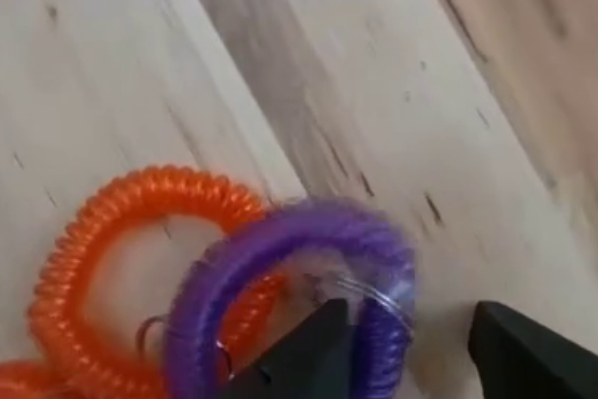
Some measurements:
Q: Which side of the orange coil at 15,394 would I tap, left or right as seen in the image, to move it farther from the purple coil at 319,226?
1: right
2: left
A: 1
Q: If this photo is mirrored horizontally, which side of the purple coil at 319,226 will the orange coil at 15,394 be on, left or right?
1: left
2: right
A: 2
